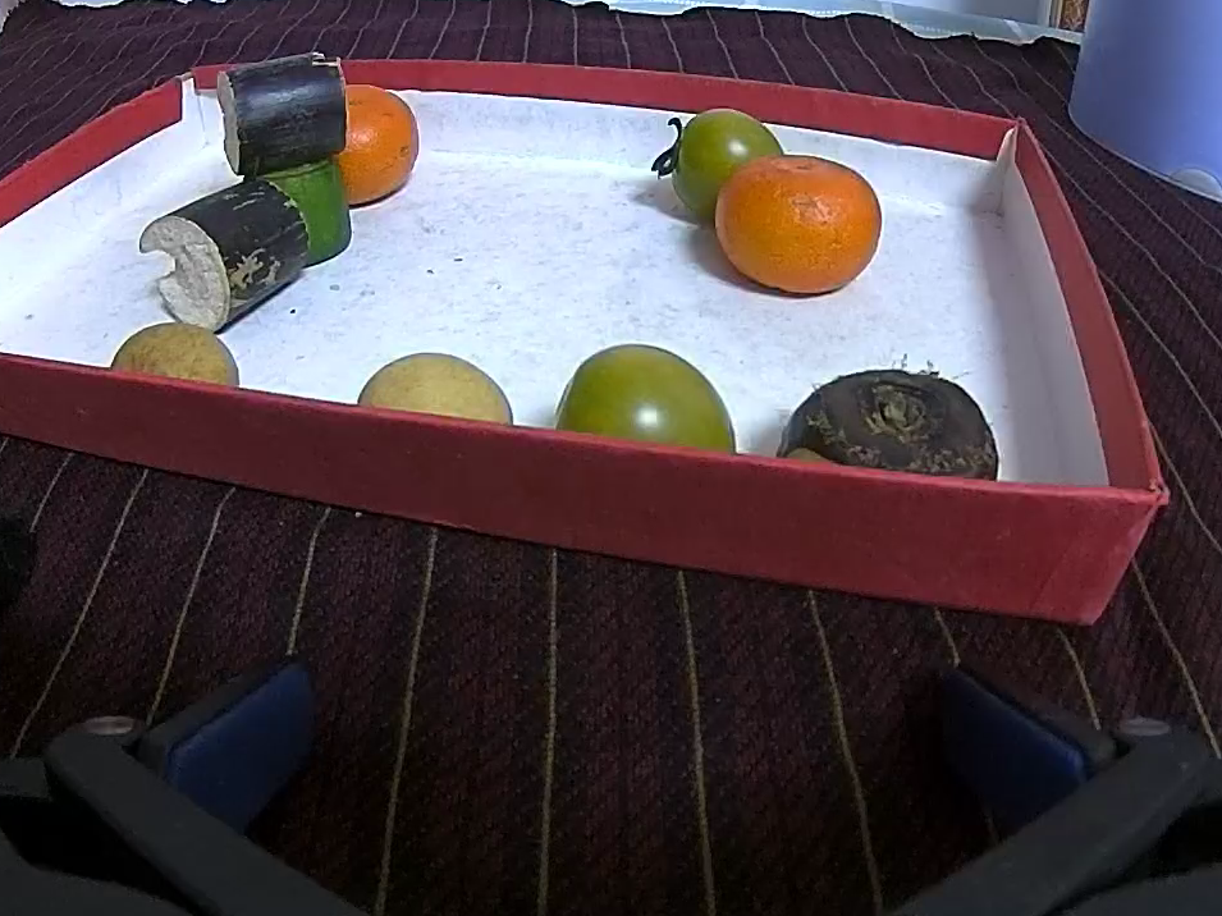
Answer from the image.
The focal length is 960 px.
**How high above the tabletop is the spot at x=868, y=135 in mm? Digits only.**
22

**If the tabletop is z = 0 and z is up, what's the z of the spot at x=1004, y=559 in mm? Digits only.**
16

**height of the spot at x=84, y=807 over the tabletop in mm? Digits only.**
62

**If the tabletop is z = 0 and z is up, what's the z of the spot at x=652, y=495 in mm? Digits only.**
20

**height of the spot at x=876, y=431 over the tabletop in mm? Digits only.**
23

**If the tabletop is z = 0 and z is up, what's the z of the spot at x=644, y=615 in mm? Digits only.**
0

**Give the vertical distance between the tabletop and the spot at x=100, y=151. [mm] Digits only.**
24

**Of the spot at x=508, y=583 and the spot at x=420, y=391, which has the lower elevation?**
spot at x=508, y=583

